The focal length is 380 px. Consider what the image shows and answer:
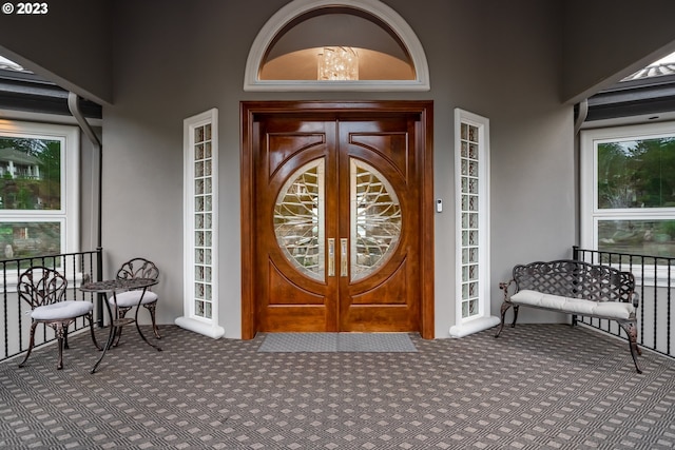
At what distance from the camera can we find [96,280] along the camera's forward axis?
14.4 ft

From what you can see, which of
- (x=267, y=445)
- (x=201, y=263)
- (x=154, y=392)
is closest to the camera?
(x=267, y=445)

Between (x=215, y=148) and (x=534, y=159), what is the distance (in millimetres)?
3521

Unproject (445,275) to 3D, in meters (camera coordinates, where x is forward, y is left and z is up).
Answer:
(3.99, -1.13, -0.53)

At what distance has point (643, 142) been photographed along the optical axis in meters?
5.02

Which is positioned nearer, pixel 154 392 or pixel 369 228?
pixel 154 392

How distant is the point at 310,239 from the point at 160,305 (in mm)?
1889

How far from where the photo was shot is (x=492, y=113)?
423 cm

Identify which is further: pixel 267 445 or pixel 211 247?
pixel 211 247

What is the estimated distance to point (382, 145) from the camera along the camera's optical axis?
419 centimetres

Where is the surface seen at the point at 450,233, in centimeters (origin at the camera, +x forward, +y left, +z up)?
(399, -118, -9)

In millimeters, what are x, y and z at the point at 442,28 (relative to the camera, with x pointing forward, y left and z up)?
(4004, -1101, 2058)

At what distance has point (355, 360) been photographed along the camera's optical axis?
336 centimetres

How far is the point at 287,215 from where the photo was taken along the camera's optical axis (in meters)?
4.22

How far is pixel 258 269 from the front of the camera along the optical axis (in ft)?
13.7

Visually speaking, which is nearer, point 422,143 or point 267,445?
point 267,445

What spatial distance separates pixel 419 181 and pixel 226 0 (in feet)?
9.16

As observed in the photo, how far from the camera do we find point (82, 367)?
325 centimetres

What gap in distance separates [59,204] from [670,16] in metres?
6.55

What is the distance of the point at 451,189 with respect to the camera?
3982mm

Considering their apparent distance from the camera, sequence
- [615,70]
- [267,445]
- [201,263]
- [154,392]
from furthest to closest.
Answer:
[201,263] → [615,70] → [154,392] → [267,445]

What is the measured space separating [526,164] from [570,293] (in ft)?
4.83

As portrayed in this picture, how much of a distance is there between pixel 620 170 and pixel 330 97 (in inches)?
160
